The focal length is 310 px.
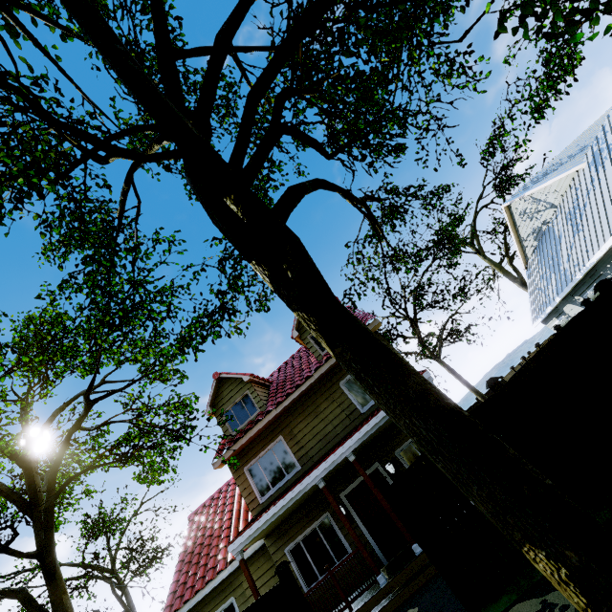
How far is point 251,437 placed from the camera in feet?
39.0

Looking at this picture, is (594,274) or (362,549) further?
(594,274)

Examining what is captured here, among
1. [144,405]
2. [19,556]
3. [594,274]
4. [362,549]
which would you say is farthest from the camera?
[144,405]

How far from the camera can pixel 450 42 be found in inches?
175

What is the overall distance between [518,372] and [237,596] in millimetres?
12606

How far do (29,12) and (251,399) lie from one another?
13.9 meters

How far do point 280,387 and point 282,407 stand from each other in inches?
60.5

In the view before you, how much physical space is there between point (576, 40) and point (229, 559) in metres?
15.7

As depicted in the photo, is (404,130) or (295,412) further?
(404,130)

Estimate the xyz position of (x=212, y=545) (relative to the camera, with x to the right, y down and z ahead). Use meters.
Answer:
(-3.83, 9.83, 12.56)

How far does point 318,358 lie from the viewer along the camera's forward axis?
495 inches

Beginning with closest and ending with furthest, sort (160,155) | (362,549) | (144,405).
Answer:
(160,155) → (362,549) → (144,405)

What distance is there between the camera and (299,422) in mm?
11867

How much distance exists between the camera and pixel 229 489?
15188mm

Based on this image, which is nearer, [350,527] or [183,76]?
[350,527]

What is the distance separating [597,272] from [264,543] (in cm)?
1894

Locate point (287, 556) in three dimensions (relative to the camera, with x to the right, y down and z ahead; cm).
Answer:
(-63, 843, 1031)

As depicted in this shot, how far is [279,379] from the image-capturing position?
47.7ft

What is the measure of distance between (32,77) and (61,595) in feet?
51.4

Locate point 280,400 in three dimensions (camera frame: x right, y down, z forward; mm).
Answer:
(-989, 3675, 11938)

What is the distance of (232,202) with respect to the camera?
139 inches

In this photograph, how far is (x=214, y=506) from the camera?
1488 centimetres

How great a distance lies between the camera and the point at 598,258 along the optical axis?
13438mm
